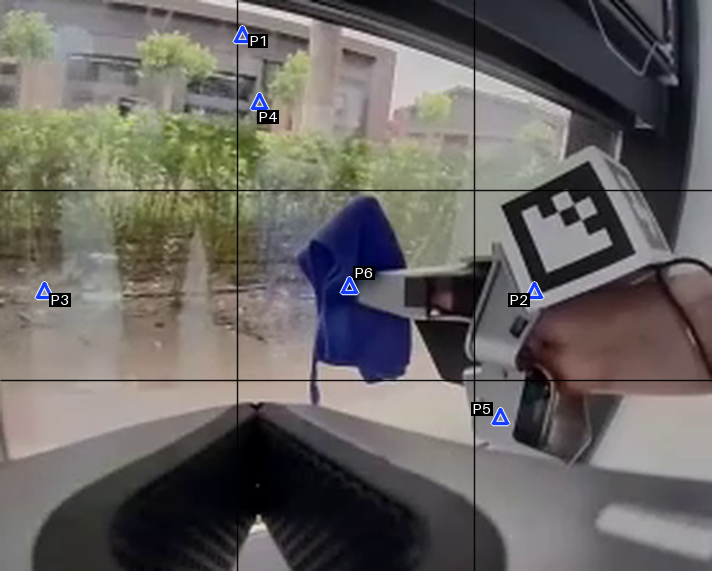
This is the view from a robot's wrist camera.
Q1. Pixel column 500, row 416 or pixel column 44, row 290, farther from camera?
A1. Pixel column 44, row 290

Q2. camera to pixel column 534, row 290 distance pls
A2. Roughly 19.1 cm

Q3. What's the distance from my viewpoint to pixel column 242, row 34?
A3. Roughly 28.3 cm

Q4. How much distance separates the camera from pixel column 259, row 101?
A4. Roughly 32.9 cm

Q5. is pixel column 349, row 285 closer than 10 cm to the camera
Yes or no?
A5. No

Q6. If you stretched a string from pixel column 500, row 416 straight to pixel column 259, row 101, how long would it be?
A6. Roughly 32.0 cm

